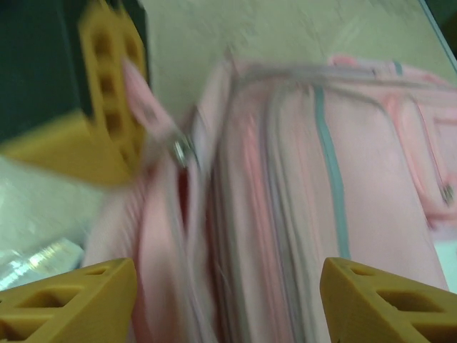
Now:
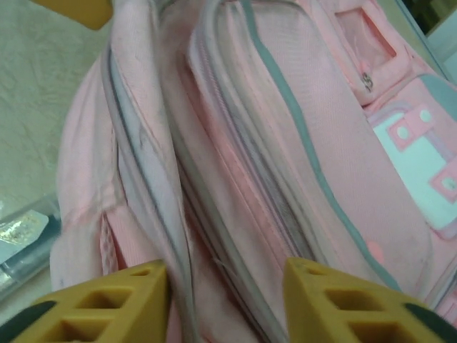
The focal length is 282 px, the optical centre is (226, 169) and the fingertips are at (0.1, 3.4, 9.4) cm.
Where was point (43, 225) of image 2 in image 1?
[76, 256]
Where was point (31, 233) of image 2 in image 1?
[64, 265]
